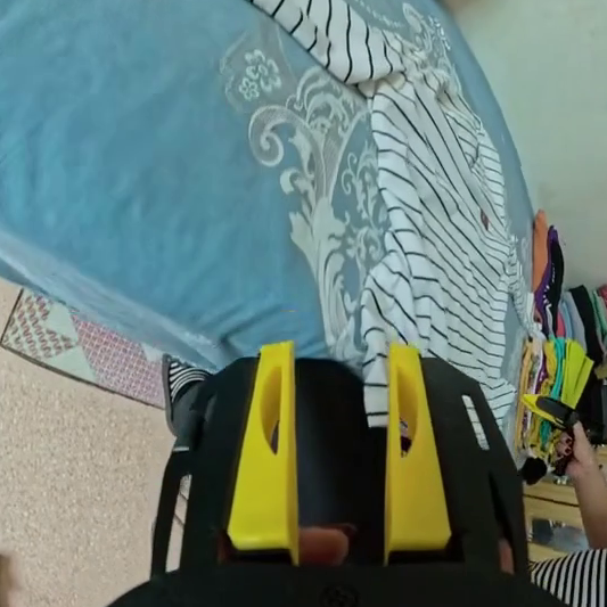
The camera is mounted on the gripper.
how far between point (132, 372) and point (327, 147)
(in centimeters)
88.7 cm.

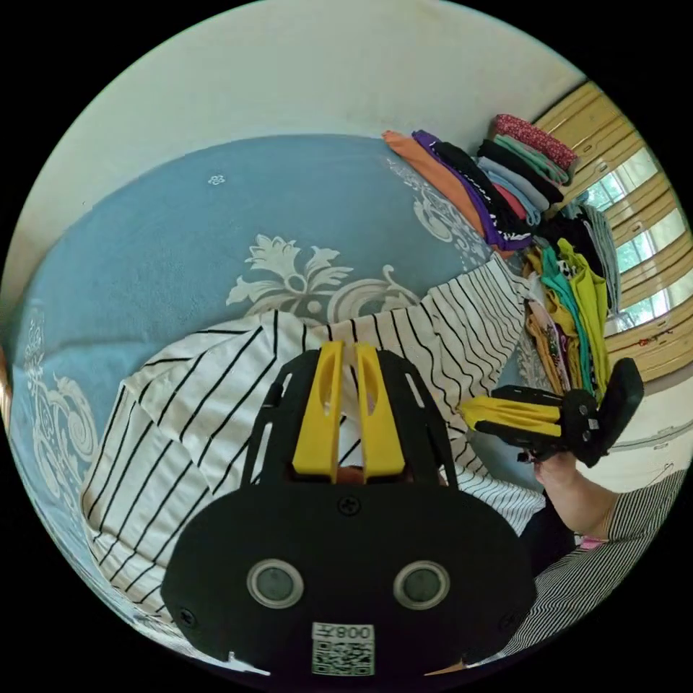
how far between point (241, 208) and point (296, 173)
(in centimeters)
16.6 cm.

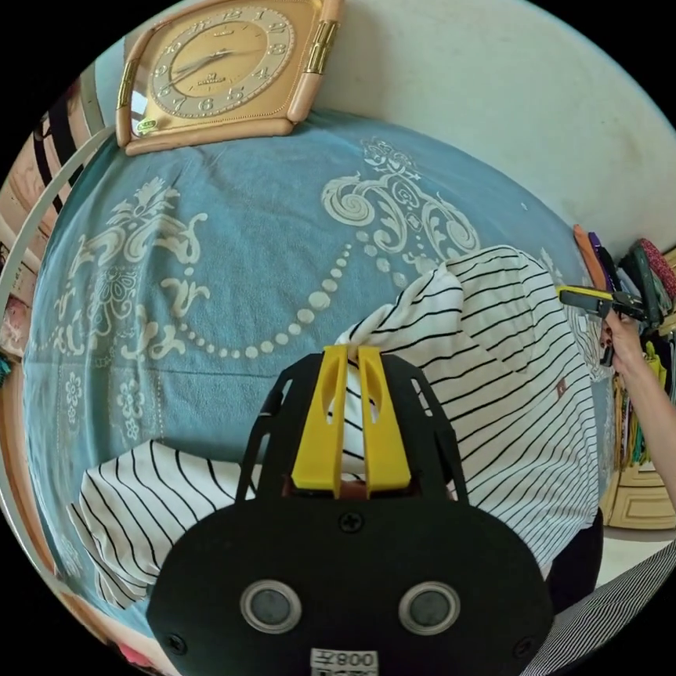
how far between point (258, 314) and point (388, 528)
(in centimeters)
28.0 cm.

